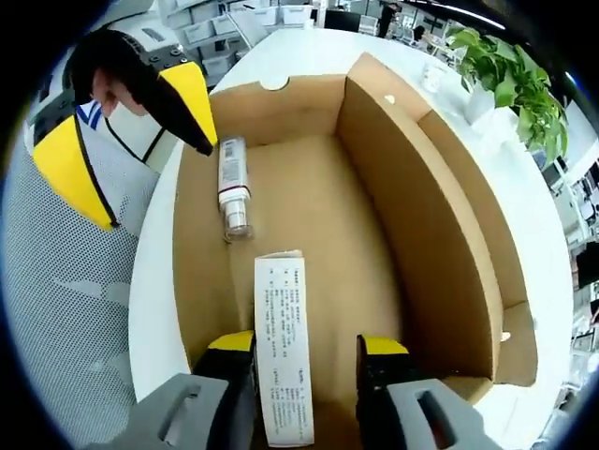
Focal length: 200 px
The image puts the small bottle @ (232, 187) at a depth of 0.164 m.
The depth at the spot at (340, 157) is 0.214 m.
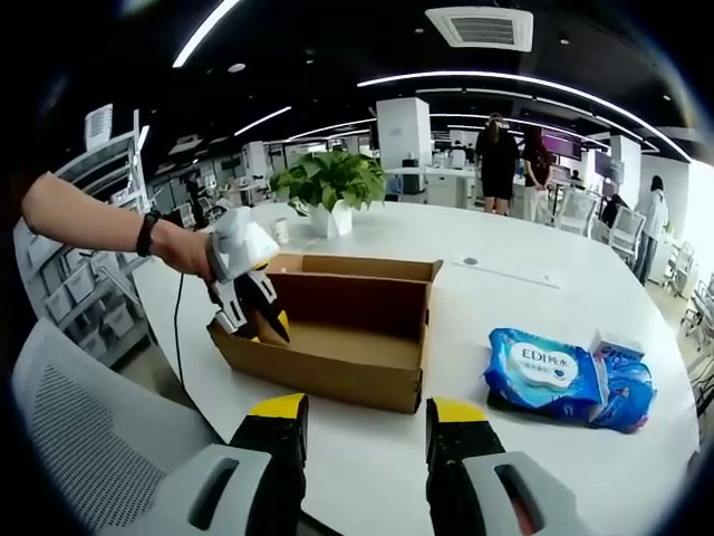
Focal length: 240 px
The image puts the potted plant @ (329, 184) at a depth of 0.647 m.
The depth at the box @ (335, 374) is 0.239 m.
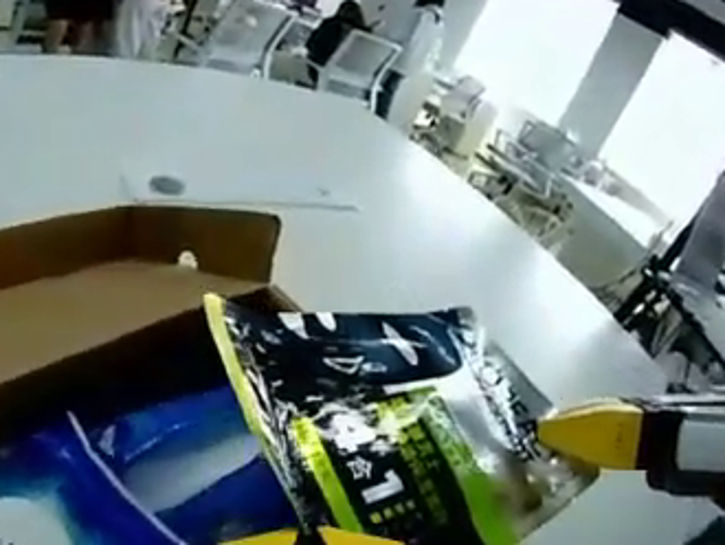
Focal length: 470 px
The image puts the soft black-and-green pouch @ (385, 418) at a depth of 0.169 m.
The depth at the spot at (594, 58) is 4.446 m.
